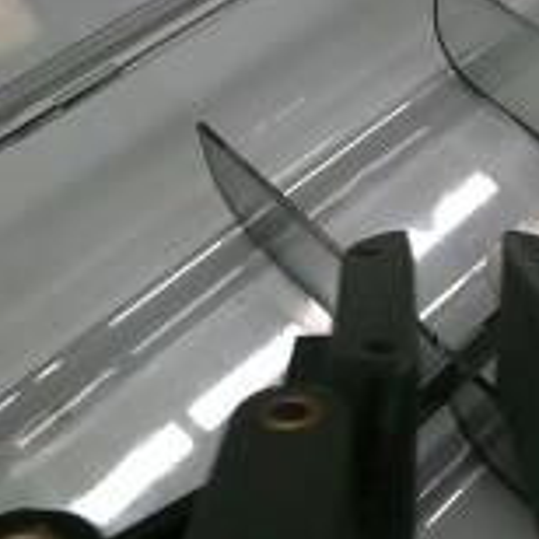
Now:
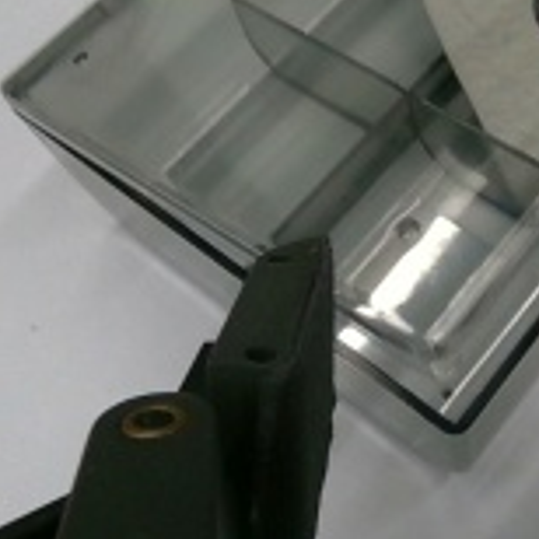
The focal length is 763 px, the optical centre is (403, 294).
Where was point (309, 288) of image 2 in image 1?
on the gripper
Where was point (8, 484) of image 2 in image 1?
out of view
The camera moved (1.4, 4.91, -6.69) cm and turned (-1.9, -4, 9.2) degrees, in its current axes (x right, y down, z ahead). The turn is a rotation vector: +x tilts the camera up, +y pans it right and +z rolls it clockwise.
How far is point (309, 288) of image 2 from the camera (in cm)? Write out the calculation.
Match in image 1: it moves with the camera, so can't triangulate
Depth ≈ 9.3 cm
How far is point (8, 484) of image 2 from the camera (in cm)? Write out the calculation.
Match in image 1: out of view, so can't triangulate
Depth ≈ 17.3 cm
